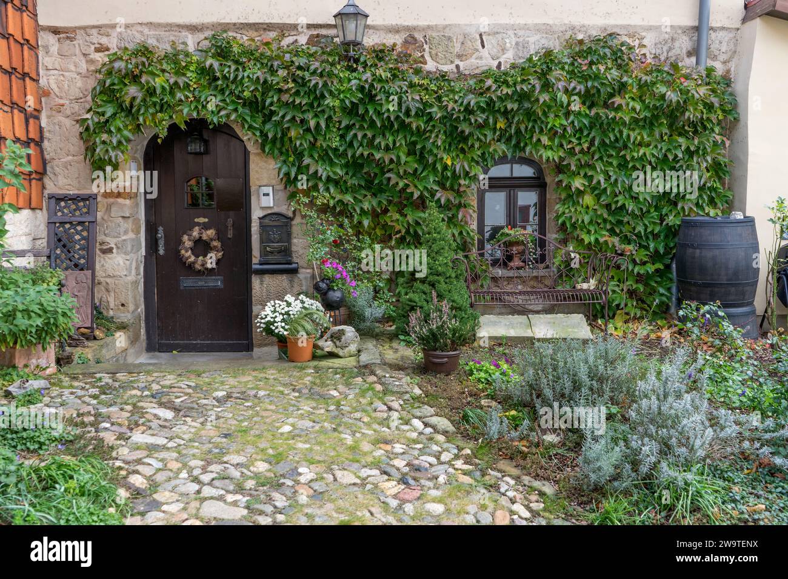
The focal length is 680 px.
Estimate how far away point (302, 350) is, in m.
5.504
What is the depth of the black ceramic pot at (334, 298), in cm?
609.8
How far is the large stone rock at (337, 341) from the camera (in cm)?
560.4
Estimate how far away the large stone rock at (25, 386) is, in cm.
429.7
